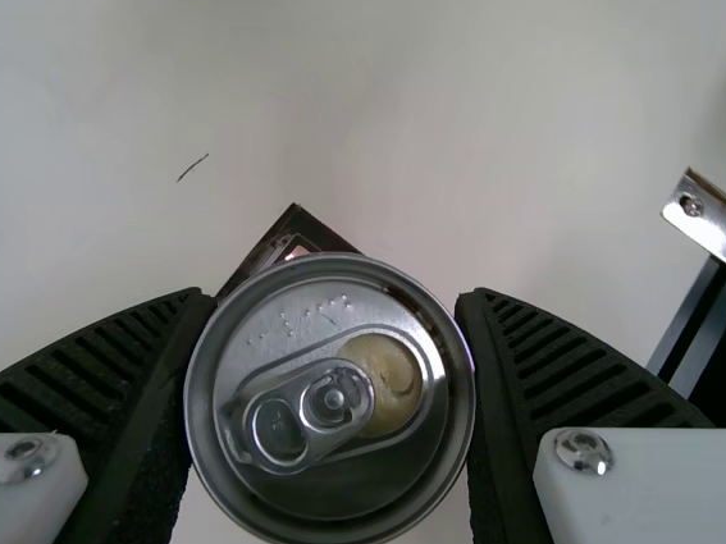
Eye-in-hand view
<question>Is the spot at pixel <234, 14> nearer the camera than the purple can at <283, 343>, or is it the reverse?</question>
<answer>purple can at <283, 343></answer>
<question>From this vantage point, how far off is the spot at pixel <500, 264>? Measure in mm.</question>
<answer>287</answer>
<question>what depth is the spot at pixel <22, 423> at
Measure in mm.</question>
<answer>78</answer>
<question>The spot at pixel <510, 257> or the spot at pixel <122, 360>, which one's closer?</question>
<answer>spot at pixel <122, 360></answer>
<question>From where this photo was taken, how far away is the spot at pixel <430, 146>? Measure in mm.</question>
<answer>291</answer>
